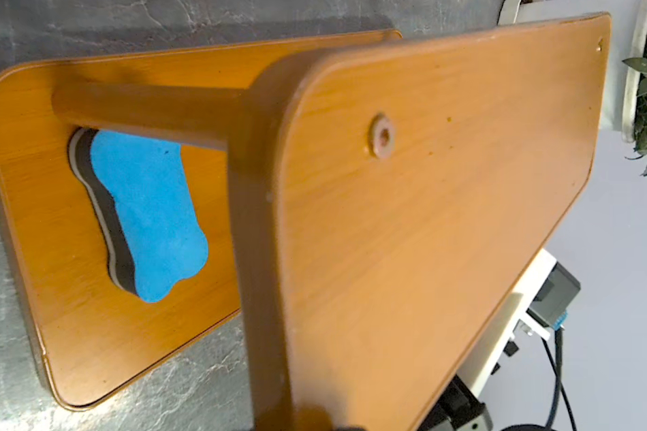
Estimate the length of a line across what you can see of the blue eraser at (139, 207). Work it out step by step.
Actual size ≈ 3.6 cm
Edge pixels: (99, 222), (188, 190)
Size in pixels = sqrt((188 - 99)^2 + (222 - 190)^2) = 95 px
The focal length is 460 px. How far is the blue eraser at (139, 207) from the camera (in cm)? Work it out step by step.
Depth = focal length * actual size / size in pixels = 460 * 3.6 / 95 = 17.4 cm
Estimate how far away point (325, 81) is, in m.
0.072
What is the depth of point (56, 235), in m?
0.176
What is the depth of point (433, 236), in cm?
11.4
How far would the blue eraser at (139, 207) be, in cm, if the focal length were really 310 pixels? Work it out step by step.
Depth = focal length * actual size / size in pixels = 310 * 3.6 / 95 = 11.7 cm
